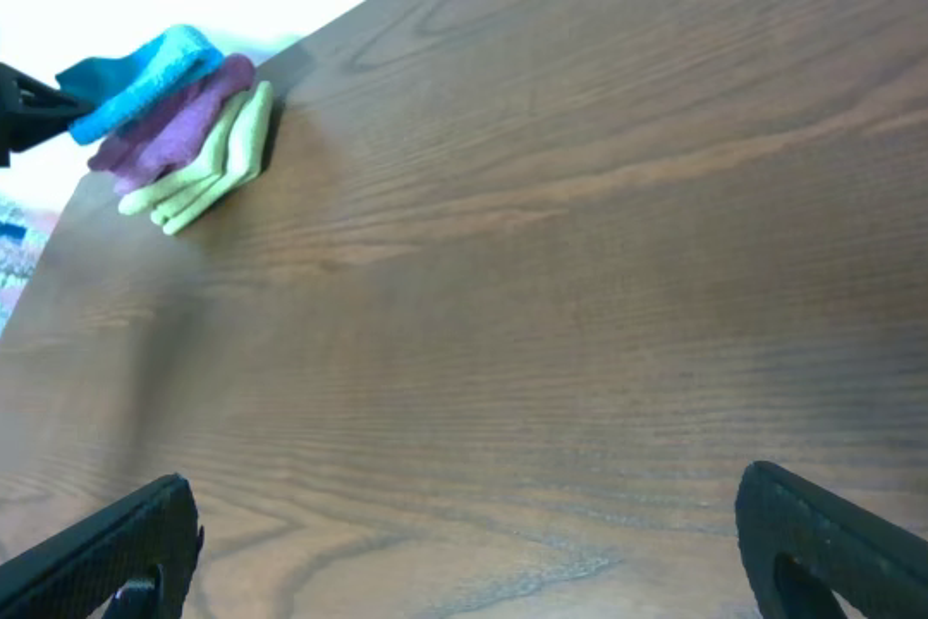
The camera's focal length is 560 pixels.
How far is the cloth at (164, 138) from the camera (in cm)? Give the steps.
Actual span ≈ 17.5 cm
Opposite edges: (114, 173), (253, 78)
Span in the image = √((253 - 114)² + (173 - 78)²) = 168 px
Depth = focal length · actual span / span in the image = 560 · 17.5 / 168 = 58.3 cm
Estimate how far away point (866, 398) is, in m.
0.199
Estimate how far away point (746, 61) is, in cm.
28.8
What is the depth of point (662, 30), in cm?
33.0
